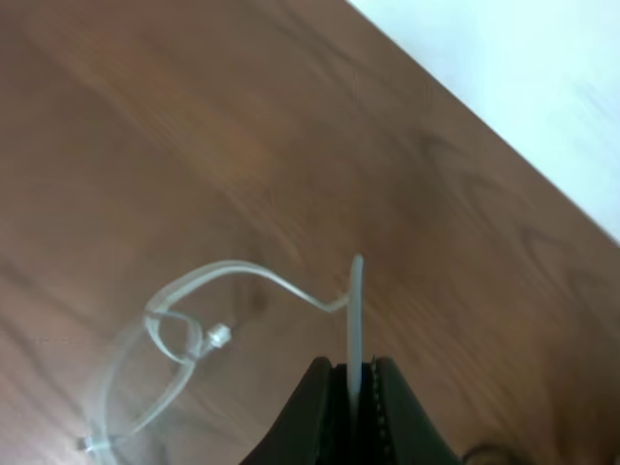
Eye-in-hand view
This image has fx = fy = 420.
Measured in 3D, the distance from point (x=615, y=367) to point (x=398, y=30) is 56.5 cm.
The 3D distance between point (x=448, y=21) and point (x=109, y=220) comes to 47.5 cm.
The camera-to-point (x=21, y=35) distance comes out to 51.6 cm.
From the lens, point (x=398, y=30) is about 58.8 cm away.
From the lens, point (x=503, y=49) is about 50.1 cm away.
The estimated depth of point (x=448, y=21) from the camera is 52.4 cm.
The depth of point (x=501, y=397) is 49.8 cm.
